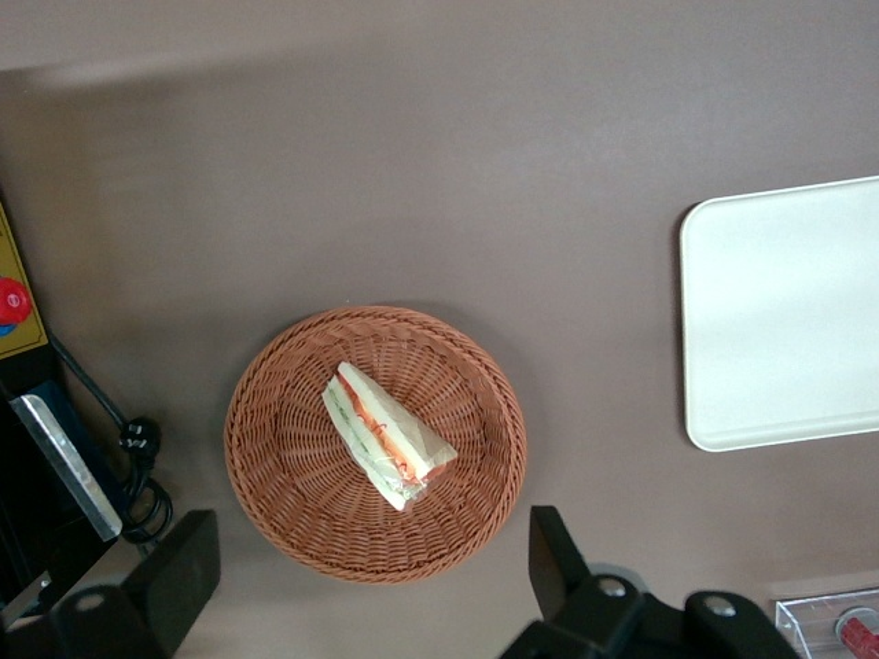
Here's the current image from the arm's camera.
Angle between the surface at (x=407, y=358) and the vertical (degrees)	86
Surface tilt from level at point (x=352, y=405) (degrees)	50
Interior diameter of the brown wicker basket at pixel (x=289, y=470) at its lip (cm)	27.8
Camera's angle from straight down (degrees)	12
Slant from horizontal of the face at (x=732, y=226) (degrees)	0
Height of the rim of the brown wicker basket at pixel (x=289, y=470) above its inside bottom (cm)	4.4
